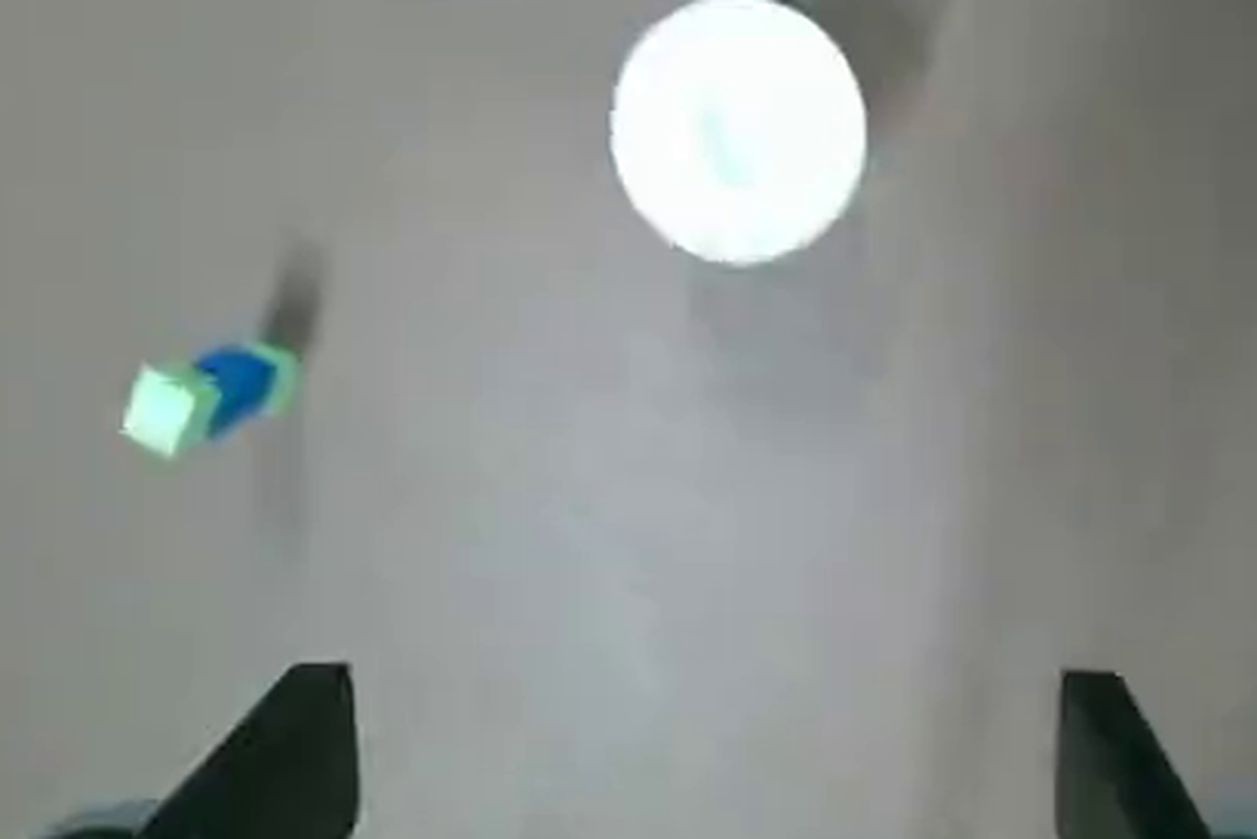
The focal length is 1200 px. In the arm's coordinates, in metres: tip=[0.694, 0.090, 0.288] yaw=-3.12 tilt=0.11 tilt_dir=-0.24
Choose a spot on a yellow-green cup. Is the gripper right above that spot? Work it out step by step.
Yellow-green cup: at (739, 130)
Going straight down, the gripper lands at: (848, 361)
Gap right in the image ≈ -0.024 m
Gap up in the image ≈ 0.080 m
Image right, in the arm's axes = (cos(yaw), sin(yaw)) = (cos(-3.12), sin(-3.12)) = (-1.000, -0.022)
Image up, in the arm's axes = (-sin(yaw), cos(yaw)) = (0.022, -1.000)
Move = gap right × image right + gap up × image up = -0.024 × (-1.000, -0.022) + 0.080 × (0.022, -1.000) = (0.026, -0.079) m
New position = tip + move = (0.694, 0.090) + (0.026, -0.079) = (0.720, 0.011) m
Length of the move = √(0.026² + (-0.079)²) = 0.083 m
Lined up (within 0.02 m)? 0.083 ≥ 0.02, so no
